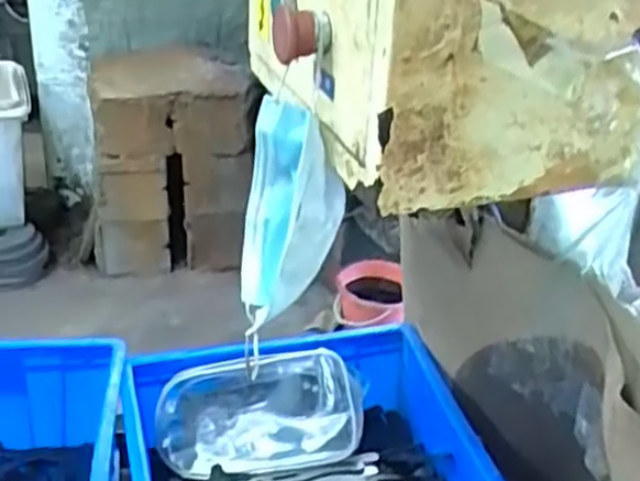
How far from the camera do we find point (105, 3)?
6.899ft

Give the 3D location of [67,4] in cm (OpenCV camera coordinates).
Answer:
(-70.3, -65.6, 219.0)

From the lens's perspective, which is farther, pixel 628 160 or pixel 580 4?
pixel 628 160

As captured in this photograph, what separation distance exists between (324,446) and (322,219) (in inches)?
11.97

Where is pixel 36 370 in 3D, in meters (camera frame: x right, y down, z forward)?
(-0.284, 0.130, 0.794)

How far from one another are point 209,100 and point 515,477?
5.004 feet

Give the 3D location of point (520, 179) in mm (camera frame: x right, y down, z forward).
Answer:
(127, -38, 506)

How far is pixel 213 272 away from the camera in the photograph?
2.226m

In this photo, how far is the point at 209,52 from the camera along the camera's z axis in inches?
92.92

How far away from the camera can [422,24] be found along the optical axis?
1.420 ft

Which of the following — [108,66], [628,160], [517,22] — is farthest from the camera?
[108,66]

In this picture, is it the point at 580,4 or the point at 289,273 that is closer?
the point at 580,4

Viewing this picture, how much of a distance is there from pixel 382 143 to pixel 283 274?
0.140m

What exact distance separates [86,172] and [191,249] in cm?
47.1

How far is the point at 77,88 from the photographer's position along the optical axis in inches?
89.71

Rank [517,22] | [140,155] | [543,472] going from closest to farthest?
1. [517,22]
2. [543,472]
3. [140,155]

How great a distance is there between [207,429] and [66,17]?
180.8cm

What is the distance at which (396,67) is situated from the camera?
1.458 ft

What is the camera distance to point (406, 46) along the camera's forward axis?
1.437 feet

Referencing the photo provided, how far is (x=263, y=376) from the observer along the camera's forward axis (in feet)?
2.621

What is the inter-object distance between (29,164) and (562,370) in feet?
7.202

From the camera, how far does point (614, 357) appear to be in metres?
0.508
